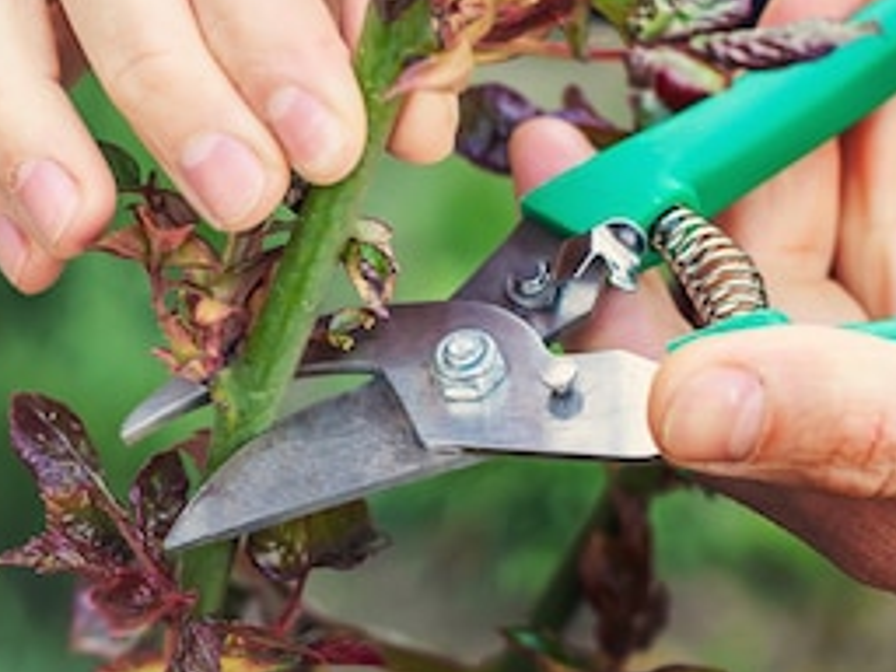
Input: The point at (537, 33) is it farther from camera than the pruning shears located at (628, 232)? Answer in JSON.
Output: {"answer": false}
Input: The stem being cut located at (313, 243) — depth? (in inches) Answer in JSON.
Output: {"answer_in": 20.6}
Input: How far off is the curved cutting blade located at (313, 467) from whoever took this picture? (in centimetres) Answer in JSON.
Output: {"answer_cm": 54.8}
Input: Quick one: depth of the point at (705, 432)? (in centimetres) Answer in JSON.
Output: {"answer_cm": 49.6}
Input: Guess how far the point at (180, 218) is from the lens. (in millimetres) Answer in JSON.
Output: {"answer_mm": 535}
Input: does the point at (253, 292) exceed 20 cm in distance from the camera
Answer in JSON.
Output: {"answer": true}
